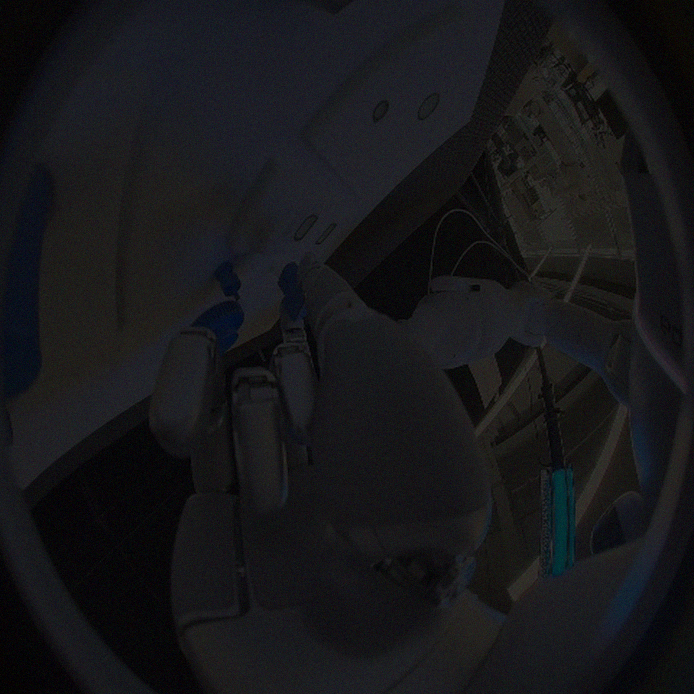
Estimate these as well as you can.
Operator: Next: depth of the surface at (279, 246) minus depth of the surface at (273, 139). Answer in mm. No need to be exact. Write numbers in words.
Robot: seventy-two millimetres
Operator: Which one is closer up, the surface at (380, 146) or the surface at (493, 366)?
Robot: the surface at (380, 146)
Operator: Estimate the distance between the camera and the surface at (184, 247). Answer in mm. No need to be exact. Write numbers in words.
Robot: seventy-seven millimetres
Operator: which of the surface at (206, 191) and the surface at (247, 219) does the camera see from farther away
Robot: the surface at (247, 219)
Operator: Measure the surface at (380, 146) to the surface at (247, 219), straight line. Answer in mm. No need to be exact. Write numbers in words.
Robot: one hundred two millimetres
